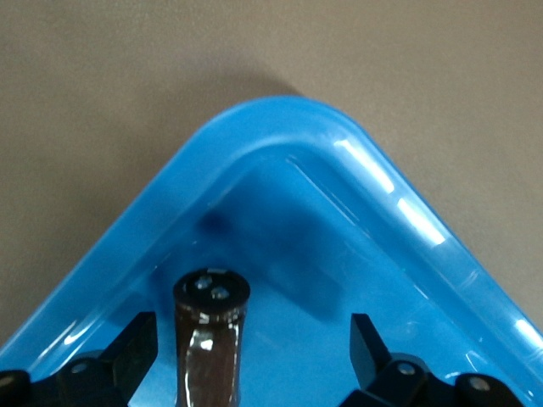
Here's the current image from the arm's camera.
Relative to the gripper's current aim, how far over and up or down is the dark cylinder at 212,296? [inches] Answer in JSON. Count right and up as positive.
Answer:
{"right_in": -0.5, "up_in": 1.2}
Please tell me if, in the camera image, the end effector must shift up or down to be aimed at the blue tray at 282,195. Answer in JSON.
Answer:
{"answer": "up"}
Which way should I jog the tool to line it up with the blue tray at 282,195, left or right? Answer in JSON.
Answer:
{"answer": "right"}
